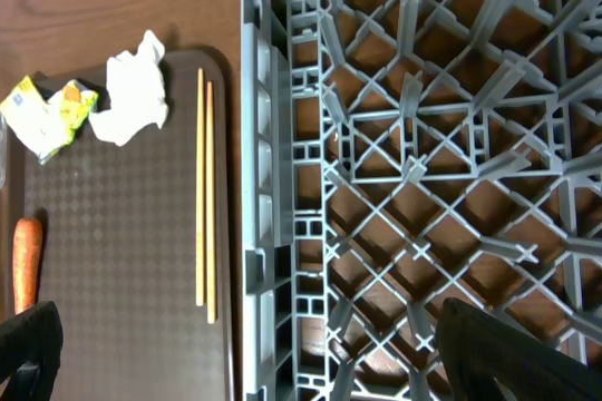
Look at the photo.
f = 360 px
Input: Starting above the tissue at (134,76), does the gripper need to move right in the image to reach the orange carrot?
Output: no
Input: Suppose the orange carrot is centered in the frame; which way should the camera turn to center the tissue instead, right or left?
Output: right
Input: In a NumPy image array indexed as img[row, col] with row 0 at the top, is the row index of the tissue smaller than that of the orange carrot?
Output: yes
